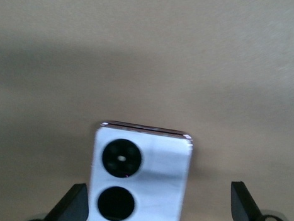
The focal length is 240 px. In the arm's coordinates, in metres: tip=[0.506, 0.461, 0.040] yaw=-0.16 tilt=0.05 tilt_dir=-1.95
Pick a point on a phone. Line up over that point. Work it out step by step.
Phone: at (140, 188)
Going straight down, the gripper lands at: (161, 172)
Offset right in the picture ≈ -0.017 m
Offset up in the picture ≈ -0.012 m
Picture right, in the arm's axes = (cos(yaw), sin(yaw)) = (cos(-0.16), sin(-0.16)) = (0.987, -0.159)
Picture up, in the arm's axes = (-sin(yaw), cos(yaw)) = (0.159, 0.987)
Move = offset right × picture right + offset up × picture up = -0.017 × (0.987, -0.159) + (-0.012) × (0.159, 0.987) = (-0.019, -0.009) m
New position = tip + move = (0.506, 0.461) + (-0.019, -0.009) = (0.487, 0.452) m
Distance to move = √((-0.019)² + (-0.009)²) = 0.021 m
Lined up already (within 0.02 m)? 0.021 ≥ 0.02, so no
